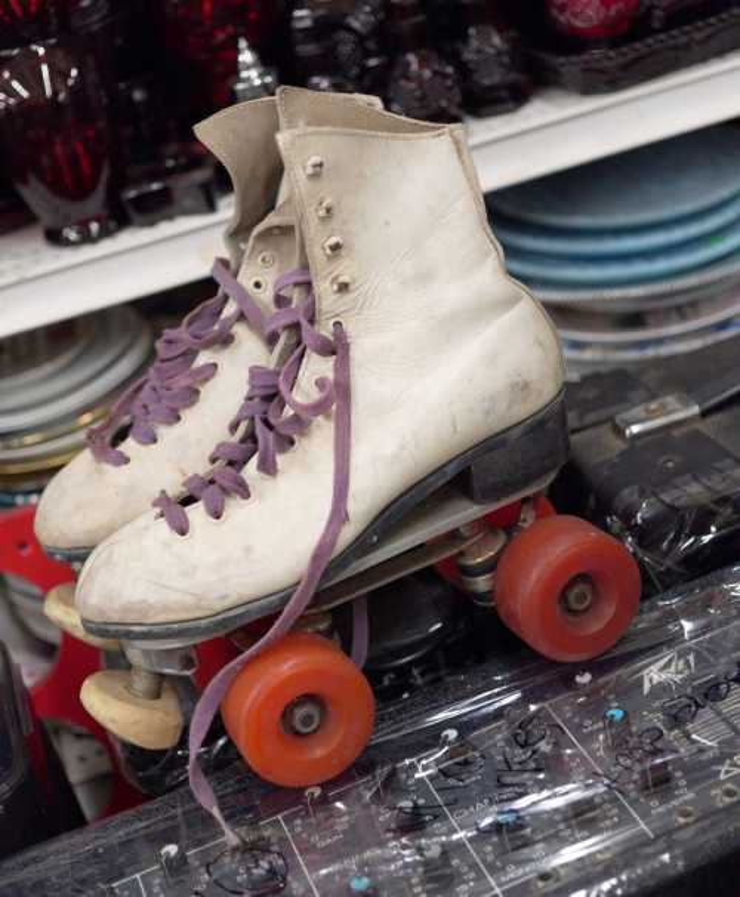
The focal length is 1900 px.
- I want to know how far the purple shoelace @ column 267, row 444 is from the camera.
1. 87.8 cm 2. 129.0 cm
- 1
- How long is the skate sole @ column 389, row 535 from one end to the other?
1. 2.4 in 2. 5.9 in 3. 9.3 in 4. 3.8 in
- 3
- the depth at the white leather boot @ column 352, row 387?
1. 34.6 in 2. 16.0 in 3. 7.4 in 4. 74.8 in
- 1
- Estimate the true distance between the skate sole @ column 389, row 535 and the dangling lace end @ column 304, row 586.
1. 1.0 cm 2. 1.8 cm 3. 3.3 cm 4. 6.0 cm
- 4
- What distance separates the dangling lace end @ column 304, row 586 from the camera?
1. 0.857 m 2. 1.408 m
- 1
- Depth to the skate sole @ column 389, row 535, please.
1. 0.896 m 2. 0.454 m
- 1
